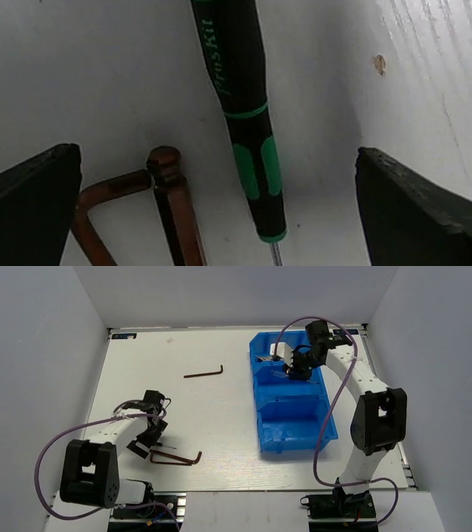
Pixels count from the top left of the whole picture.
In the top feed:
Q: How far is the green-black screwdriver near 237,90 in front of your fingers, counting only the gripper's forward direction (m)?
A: Roughly 0.007m.
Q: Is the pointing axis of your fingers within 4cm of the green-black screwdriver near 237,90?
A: yes
